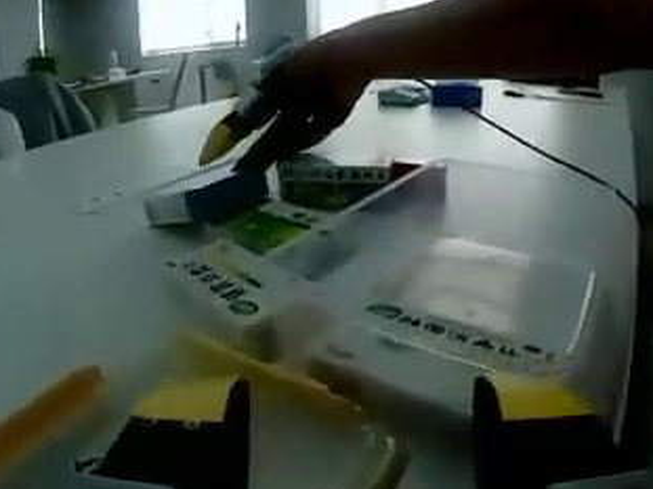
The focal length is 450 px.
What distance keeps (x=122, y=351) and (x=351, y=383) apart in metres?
0.165

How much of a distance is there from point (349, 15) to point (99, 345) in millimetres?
2903

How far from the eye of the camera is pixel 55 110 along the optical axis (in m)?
1.156

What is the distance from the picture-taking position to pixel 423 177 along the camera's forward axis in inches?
14.23

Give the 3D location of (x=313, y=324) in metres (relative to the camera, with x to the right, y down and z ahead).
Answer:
(-0.008, 0.046, 0.251)

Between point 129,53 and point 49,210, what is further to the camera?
point 129,53

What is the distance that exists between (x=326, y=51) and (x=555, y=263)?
298mm

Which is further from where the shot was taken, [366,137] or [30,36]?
[30,36]

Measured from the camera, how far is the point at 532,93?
1.236m

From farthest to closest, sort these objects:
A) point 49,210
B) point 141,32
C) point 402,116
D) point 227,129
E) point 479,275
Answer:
1. point 141,32
2. point 402,116
3. point 49,210
4. point 227,129
5. point 479,275

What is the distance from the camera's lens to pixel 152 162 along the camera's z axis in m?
0.710

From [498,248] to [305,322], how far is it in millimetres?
206

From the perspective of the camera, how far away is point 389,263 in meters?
0.374

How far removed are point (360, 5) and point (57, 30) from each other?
507.0 cm

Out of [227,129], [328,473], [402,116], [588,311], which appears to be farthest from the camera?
[402,116]

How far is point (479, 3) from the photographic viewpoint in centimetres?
31.4

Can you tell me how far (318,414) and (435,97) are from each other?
0.995 meters

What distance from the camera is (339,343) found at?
23.3 centimetres

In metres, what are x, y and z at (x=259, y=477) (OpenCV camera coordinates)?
(-0.033, 0.108, 0.183)

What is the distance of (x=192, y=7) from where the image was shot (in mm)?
3508

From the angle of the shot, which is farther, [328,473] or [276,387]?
[276,387]

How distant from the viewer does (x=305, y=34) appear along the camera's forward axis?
2859 mm

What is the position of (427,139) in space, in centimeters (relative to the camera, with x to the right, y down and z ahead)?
(17.8, -18.4, 75.5)
